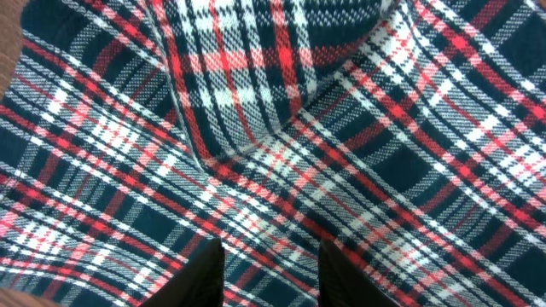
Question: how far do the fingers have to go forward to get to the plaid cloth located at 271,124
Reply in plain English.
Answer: The approach-axis offset between the TCP and the plaid cloth located at 271,124 is 0.026 metres.

